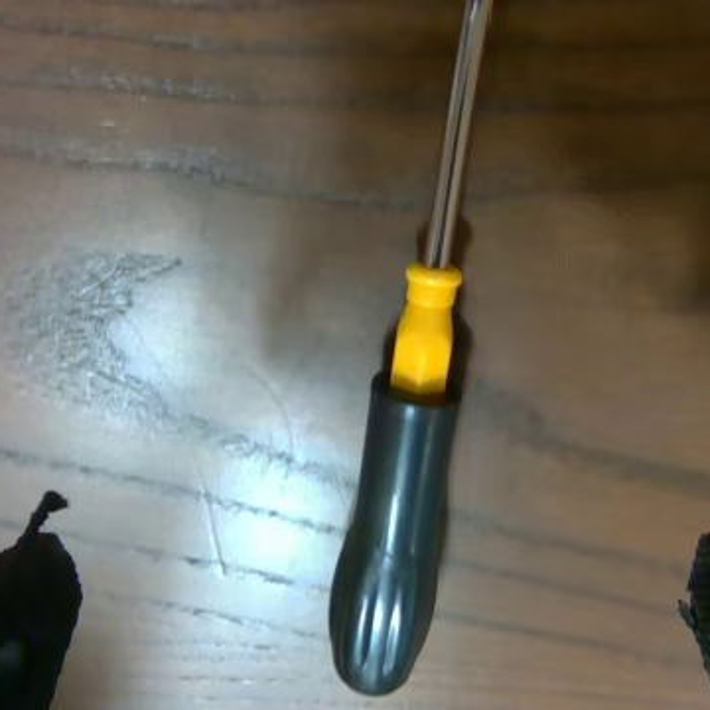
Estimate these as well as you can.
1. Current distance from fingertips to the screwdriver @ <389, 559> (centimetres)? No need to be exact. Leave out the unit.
4
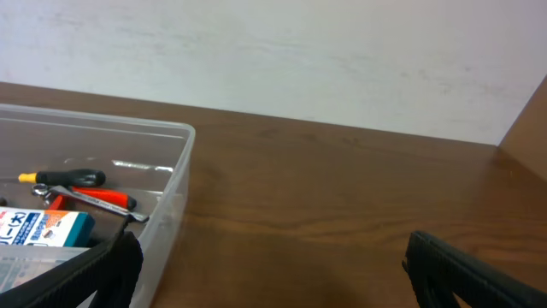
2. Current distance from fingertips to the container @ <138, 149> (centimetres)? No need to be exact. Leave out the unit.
28
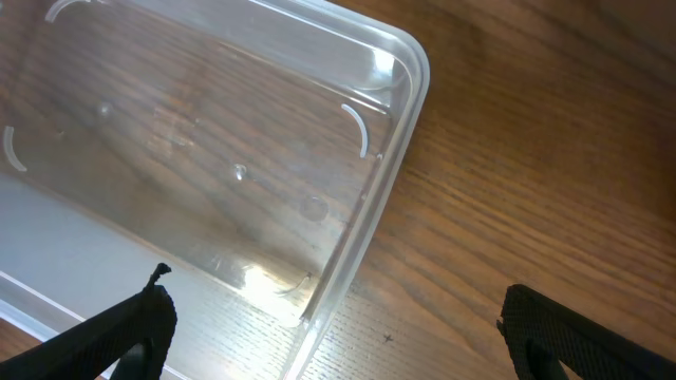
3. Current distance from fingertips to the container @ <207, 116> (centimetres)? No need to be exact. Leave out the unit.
20
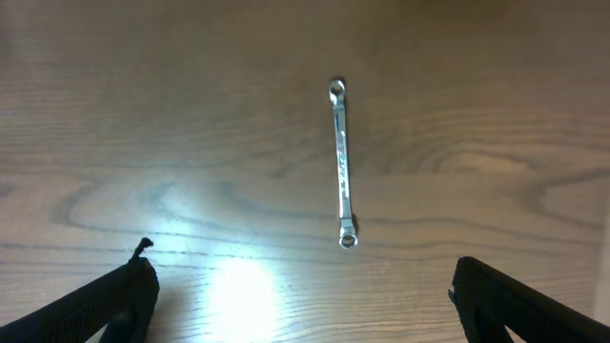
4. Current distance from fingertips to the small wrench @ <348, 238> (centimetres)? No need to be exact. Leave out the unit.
23
